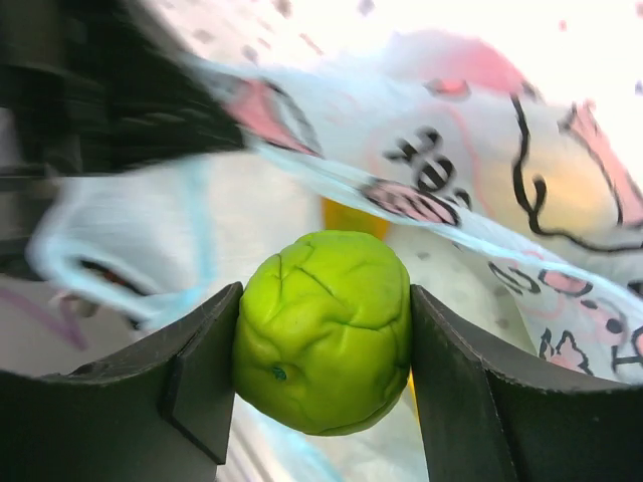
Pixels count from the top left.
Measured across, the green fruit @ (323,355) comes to 5.4 cm.
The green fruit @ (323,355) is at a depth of 10.9 cm.
